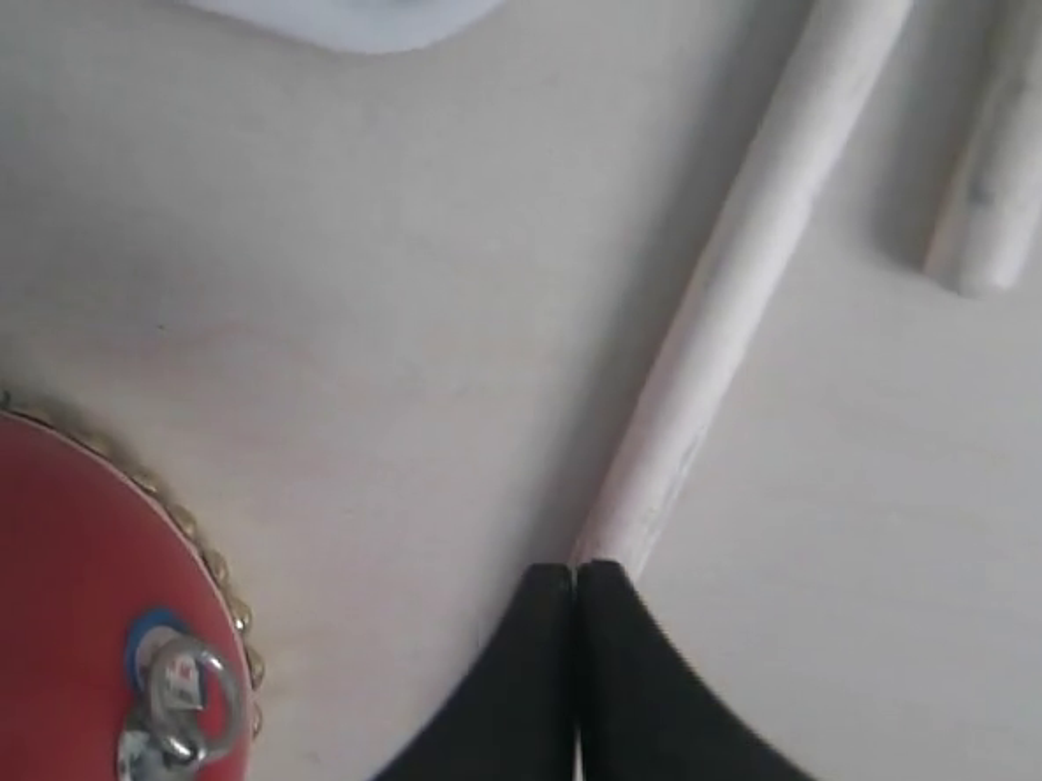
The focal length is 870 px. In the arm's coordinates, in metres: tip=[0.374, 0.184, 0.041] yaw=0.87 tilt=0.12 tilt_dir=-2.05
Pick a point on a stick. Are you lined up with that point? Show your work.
Stick: pixel (847, 43)
Going straight down, the gripper lands at: (599, 447)
Gap right in the image ~ 0.038 m
Gap up in the image ~ 0.076 m
Image right, in the arm's axes = (cos(yaw), sin(yaw)) = (cos(0.87), sin(0.87)) = (0.645, 0.764)
Image up, in the arm's axes = (-sin(yaw), cos(yaw)) = (-0.764, 0.645)
Move = gap right * image right + gap up * image up = 0.038 * (0.645, 0.764) + 0.076 * (-0.764, 0.645) = (-0.034, 0.078) m
Target = tip + move = (0.374, 0.184) + (-0.034, 0.078) = (0.340, 0.262) m
Distance to move = sqrt((-0.034)**2 + 0.078**2) = 0.085 m
Lined up (within 0.02 m)? 0.085 >= 0.02, so no
